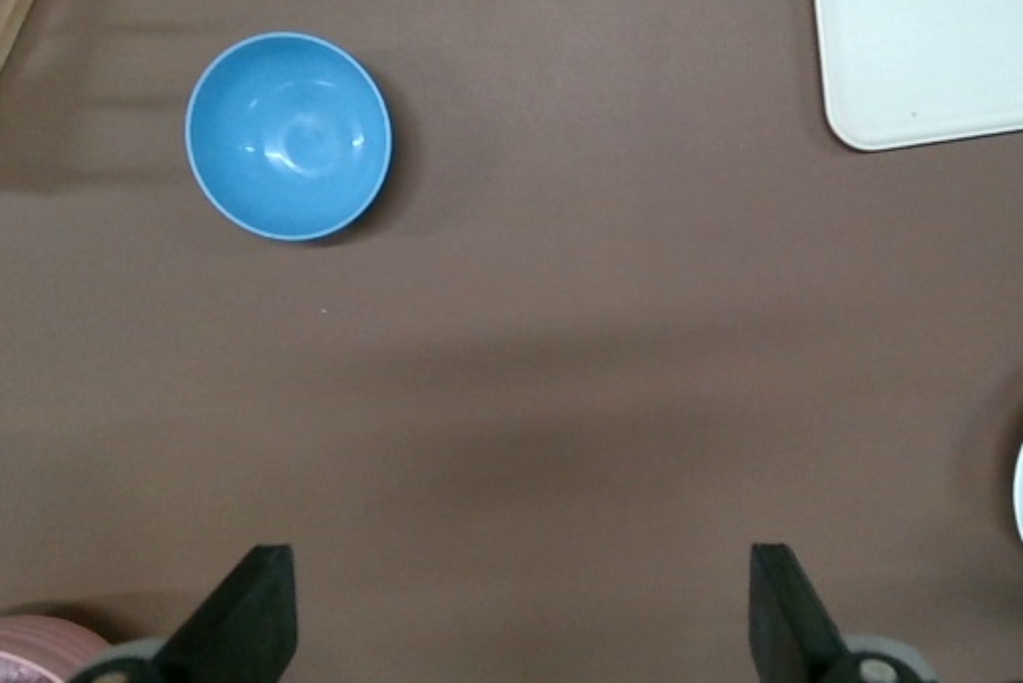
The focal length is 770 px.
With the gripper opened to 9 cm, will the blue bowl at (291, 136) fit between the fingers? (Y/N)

N

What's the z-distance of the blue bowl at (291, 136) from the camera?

around 55 cm

